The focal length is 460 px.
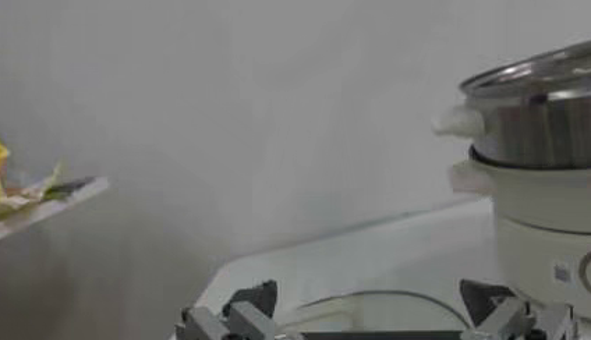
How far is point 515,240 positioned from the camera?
1.364 feet

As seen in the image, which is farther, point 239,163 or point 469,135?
point 239,163

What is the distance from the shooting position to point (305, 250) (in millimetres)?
770

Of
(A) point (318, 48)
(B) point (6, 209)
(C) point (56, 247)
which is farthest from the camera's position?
(C) point (56, 247)

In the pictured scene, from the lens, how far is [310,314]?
21.77 inches

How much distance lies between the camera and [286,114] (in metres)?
0.78

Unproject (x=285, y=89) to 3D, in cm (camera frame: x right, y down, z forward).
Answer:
(-1.5, -13.3, 77.2)

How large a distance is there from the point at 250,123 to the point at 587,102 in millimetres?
564

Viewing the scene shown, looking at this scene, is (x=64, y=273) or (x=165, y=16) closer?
(x=165, y=16)

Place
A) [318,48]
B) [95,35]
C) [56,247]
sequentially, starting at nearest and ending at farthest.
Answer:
[318,48] < [95,35] < [56,247]

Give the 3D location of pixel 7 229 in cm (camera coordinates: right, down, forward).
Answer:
(-33.1, 6.9, 56.5)

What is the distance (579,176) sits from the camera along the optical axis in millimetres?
326

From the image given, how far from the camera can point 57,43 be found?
822 millimetres

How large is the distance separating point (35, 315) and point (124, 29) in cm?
60.3

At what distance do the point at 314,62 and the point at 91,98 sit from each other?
0.40 m

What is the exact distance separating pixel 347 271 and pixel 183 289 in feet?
1.30

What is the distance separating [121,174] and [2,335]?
461 mm

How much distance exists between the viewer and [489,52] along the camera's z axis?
699mm

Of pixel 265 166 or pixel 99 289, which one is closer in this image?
pixel 265 166

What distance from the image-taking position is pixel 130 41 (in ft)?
2.62

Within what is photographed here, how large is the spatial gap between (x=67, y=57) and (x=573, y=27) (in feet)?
2.72

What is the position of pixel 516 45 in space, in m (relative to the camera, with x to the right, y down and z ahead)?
(0.348, -0.197, 0.689)

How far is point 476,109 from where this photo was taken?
0.41 metres
